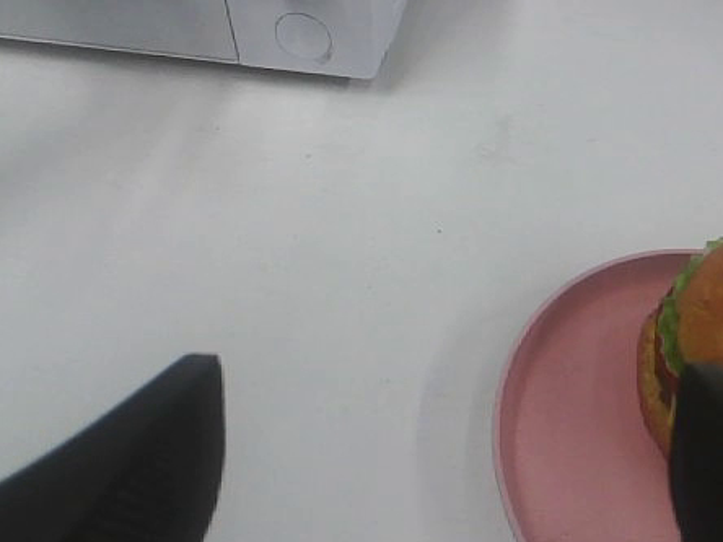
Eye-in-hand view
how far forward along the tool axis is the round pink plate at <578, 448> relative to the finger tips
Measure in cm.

around 20.5 cm

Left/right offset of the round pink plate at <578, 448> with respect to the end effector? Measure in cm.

6.0 cm to the right

